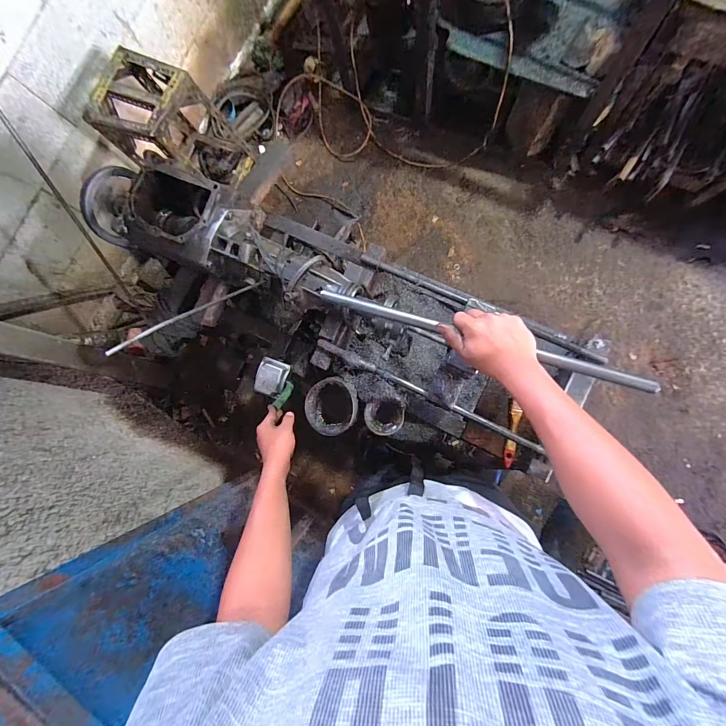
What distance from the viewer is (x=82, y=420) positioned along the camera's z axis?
1135mm

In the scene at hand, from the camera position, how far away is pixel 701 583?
0.818 ft

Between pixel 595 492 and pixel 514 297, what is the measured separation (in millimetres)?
1166

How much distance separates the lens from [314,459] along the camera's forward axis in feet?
4.695

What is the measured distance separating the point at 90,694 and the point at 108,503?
49.0cm

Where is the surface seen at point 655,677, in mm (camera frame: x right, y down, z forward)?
(194, 209, 218)

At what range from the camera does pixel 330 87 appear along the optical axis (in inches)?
58.54

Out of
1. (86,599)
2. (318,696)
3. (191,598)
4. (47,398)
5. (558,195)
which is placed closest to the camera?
(318,696)

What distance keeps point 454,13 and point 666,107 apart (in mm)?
755

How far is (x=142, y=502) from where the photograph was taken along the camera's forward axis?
3.111 feet

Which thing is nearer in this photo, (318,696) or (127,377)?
(318,696)

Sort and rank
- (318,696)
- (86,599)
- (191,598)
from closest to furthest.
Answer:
(318,696) → (86,599) → (191,598)

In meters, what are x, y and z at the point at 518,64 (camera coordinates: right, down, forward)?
(0.510, -0.980, 1.075)

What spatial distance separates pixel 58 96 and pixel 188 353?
0.943 meters

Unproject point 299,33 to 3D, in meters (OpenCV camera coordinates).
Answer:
(-0.316, -1.635, 1.622)

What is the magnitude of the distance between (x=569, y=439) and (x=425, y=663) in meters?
0.254

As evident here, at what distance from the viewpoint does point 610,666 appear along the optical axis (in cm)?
22.7

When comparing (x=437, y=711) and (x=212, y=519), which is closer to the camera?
(x=437, y=711)

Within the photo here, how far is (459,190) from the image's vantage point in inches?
55.37

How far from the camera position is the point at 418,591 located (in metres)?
0.278

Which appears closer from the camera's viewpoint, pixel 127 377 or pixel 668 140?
pixel 668 140

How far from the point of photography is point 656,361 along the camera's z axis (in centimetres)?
125.7

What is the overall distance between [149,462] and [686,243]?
2123mm
